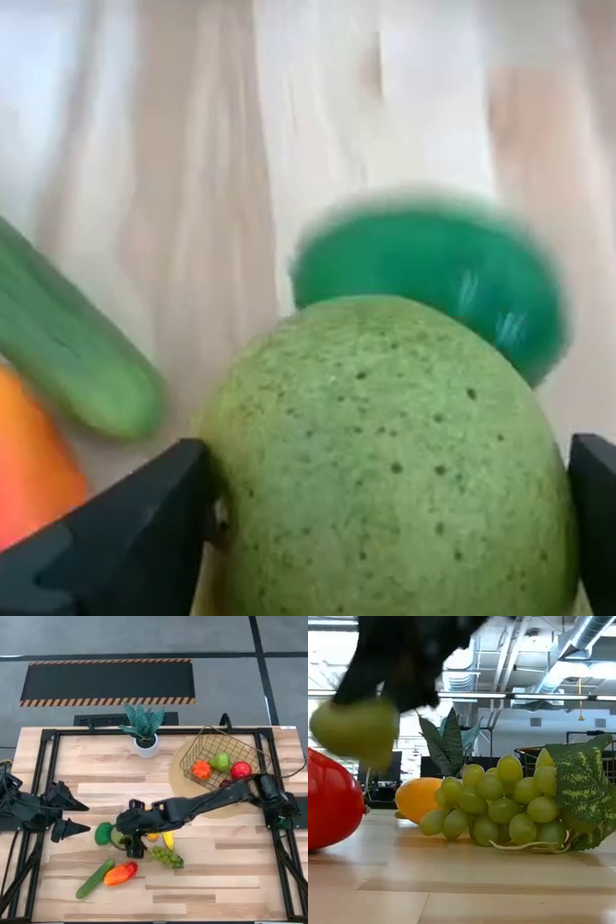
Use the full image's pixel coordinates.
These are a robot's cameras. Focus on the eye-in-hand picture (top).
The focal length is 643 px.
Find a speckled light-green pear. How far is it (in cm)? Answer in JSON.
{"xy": [386, 522], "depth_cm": 8.3}
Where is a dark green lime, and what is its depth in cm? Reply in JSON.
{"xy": [435, 279], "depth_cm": 18.5}
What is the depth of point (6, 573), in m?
0.06
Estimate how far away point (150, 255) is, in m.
0.26
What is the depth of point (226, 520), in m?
0.09
